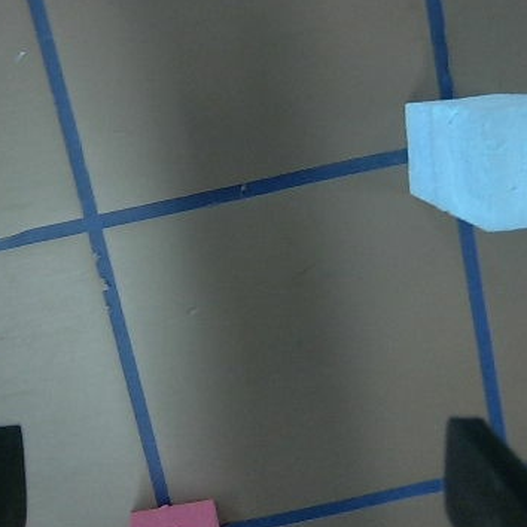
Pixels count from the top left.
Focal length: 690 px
In a straight line, how far is the pink cube at column 183, row 521 from the fingertips?
(1) 35.3 centimetres
(2) 16.3 centimetres
(3) 7.5 centimetres
(4) 3.5 centimetres
1
